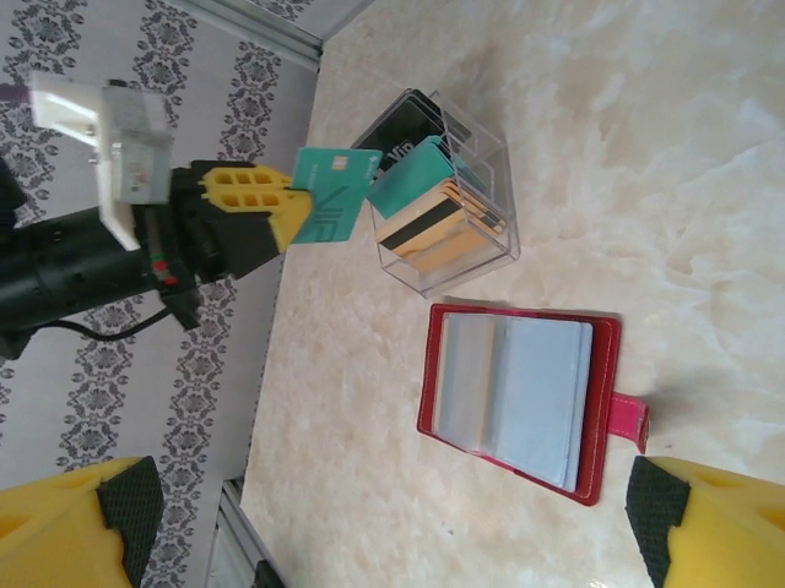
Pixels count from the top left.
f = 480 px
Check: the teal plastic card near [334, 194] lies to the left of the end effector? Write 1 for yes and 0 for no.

1

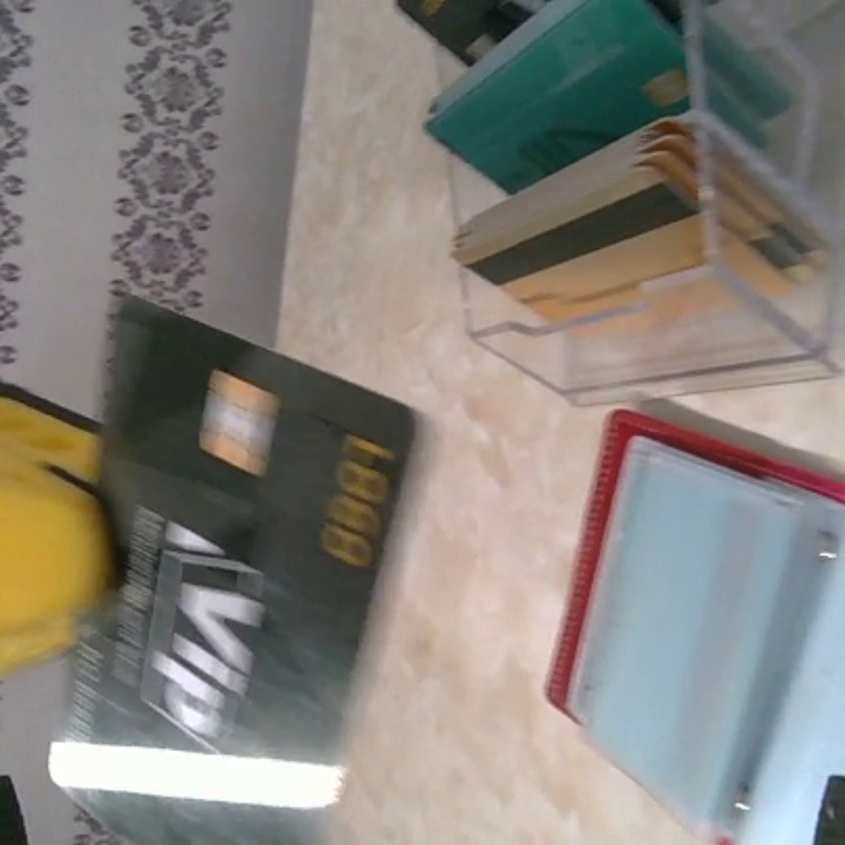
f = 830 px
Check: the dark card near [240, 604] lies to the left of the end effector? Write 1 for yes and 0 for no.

1

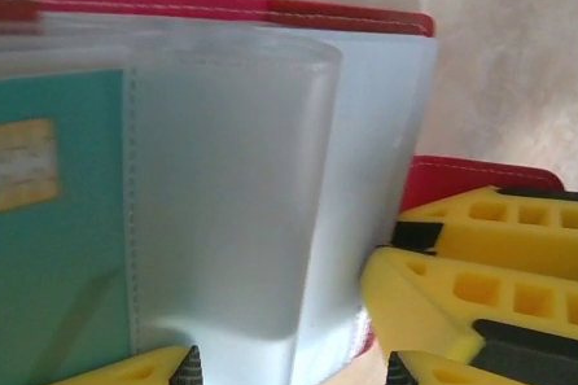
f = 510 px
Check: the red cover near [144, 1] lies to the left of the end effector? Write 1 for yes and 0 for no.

1

